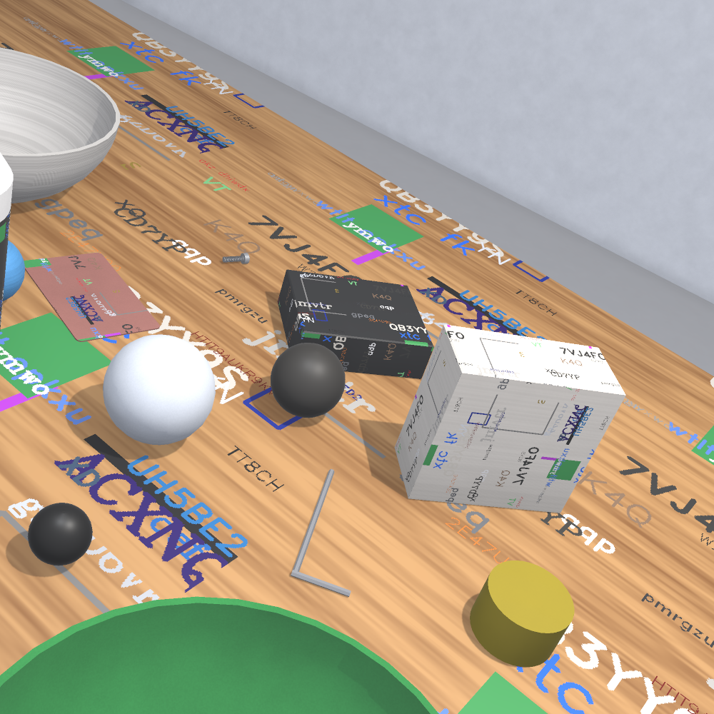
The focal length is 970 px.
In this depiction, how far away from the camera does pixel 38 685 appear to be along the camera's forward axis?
1.101 ft

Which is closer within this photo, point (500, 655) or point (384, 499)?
point (500, 655)

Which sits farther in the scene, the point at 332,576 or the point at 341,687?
the point at 332,576

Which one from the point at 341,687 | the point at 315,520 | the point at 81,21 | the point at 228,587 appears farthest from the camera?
the point at 81,21

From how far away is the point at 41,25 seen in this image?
929 mm

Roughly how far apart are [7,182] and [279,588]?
0.231 m

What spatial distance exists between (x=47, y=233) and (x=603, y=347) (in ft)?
1.329

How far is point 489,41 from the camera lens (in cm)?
311.8

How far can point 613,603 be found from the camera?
51.0 cm

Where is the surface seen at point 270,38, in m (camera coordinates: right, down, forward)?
(-0.311, -1.151, 3.526)

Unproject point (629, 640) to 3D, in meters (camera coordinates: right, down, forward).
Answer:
(0.137, 0.143, 0.492)

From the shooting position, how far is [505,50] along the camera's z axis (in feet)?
10.175

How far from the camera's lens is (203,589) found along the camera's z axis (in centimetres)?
44.3

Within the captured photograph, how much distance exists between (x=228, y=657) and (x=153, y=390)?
0.484 feet

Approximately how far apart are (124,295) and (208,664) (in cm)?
29.5

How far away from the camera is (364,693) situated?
37.2 cm

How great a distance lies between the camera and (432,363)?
0.522 meters
